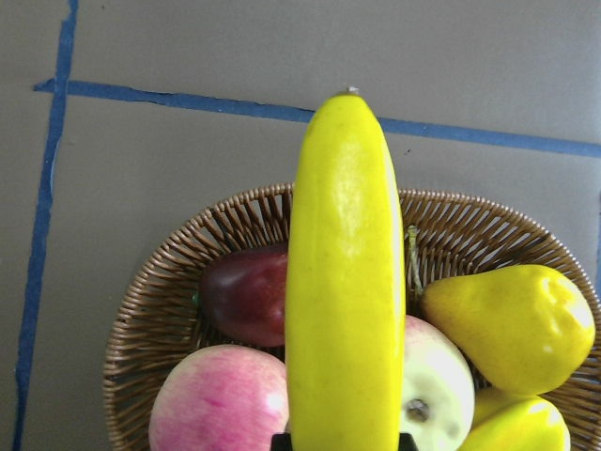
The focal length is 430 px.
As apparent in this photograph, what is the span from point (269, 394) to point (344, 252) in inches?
6.10

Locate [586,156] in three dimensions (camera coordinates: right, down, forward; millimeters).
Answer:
(216, -51, 328)

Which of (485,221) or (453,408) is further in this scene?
(485,221)

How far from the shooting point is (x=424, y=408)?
228 mm

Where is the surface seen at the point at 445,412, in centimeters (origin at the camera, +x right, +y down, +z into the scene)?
(7.6, 9.9, 22.9)

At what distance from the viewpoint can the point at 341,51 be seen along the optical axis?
312 millimetres

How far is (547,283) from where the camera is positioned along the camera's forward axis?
24.6 centimetres

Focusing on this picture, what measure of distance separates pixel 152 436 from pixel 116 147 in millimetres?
183

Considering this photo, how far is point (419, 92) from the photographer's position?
12.45 inches

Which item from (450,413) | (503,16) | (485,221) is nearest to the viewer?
(450,413)

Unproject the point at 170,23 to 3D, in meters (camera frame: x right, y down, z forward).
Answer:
(-0.091, -0.139, 0.300)

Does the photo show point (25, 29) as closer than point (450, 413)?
No

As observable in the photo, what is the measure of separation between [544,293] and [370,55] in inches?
7.69

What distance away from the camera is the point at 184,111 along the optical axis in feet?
0.98

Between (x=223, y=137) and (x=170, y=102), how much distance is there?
0.04m

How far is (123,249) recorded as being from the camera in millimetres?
292

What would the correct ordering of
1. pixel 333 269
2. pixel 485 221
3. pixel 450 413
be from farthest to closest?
pixel 485 221 → pixel 450 413 → pixel 333 269

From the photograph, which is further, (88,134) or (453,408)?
(88,134)

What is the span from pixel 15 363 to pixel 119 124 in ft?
0.56

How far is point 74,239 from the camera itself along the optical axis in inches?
11.38

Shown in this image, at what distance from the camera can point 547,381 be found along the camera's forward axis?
24.2 cm

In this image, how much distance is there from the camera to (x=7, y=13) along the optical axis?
0.29 m

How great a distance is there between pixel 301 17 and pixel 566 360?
275 mm
